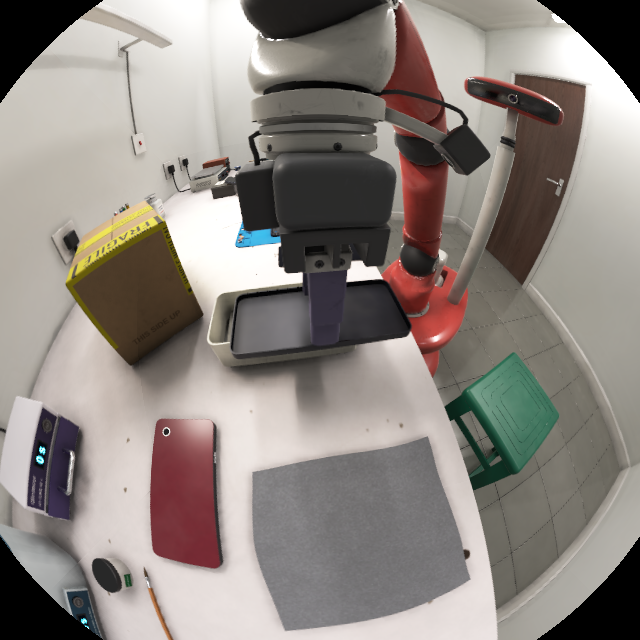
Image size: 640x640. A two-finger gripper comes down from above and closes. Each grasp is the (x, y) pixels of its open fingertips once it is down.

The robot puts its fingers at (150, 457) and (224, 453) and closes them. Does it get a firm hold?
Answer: Yes

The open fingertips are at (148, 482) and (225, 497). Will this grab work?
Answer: Yes

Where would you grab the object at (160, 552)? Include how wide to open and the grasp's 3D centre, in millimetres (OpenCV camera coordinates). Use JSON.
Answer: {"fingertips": [[148, 484], [226, 494]], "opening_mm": 90, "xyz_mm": [-128, 160, 150]}

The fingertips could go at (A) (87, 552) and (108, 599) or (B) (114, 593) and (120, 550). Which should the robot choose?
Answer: B

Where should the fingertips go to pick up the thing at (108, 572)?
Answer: [[106, 548], [130, 598]]

